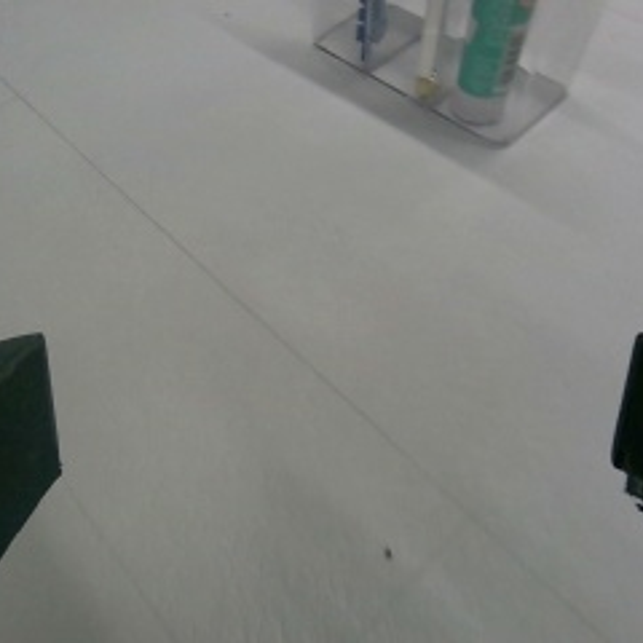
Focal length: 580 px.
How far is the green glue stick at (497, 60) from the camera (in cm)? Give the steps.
Physical span ~ 2.2 cm
Endpoints: (464, 54), (516, 65)
Span in the image = sqrt((516 - 464)**2 + (65 - 54)**2) = 53 px
Distance from the camera = focal length * physical span / span in the image = 580 * 2.2 / 53 = 24.1 cm
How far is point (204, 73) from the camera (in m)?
0.316
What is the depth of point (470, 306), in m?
0.227
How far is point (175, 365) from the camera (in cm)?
22.2
